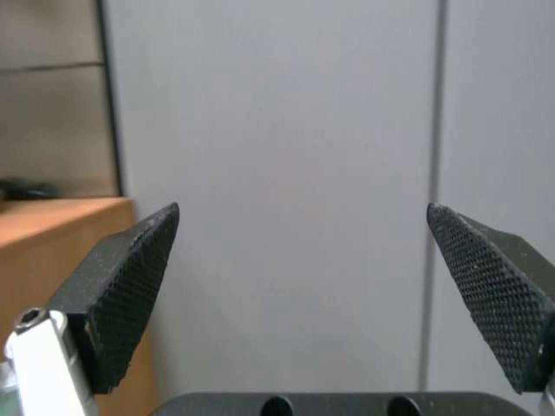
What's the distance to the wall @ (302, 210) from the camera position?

498 millimetres

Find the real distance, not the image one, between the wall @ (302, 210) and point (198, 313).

309 millimetres

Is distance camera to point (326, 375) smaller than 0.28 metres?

no

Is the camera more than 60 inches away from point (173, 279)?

no

